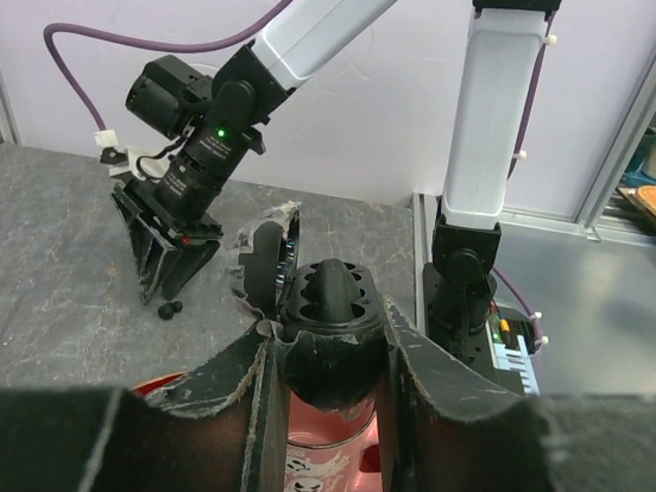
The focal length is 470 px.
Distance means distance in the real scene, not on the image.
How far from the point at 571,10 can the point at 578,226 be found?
340mm

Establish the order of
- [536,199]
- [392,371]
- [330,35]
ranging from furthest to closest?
[536,199] → [330,35] → [392,371]

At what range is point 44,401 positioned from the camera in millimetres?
34

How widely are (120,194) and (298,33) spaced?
0.25m

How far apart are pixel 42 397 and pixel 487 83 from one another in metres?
0.41

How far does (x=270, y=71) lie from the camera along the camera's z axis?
405mm

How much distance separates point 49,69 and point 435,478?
35.39 inches

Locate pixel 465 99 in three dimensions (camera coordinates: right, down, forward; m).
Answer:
(0.117, -0.125, 0.393)

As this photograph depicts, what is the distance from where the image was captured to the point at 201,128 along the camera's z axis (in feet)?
1.47

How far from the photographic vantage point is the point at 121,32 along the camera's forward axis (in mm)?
712

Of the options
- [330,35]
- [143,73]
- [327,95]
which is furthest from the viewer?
[327,95]

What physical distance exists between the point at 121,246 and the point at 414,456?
0.61 m

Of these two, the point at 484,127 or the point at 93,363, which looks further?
the point at 93,363

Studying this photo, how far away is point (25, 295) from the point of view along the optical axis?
518 mm

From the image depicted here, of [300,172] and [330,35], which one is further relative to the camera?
[300,172]

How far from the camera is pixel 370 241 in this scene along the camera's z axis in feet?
2.21

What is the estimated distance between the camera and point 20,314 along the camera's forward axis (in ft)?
1.62

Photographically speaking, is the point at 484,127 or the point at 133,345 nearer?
the point at 484,127

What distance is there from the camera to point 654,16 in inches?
24.25

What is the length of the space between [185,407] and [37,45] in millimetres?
870

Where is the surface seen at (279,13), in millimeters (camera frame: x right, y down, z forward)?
(-43, -207, 415)

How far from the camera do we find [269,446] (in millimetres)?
82

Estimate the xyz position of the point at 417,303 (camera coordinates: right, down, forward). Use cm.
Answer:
(11.1, 7.1, 57.4)
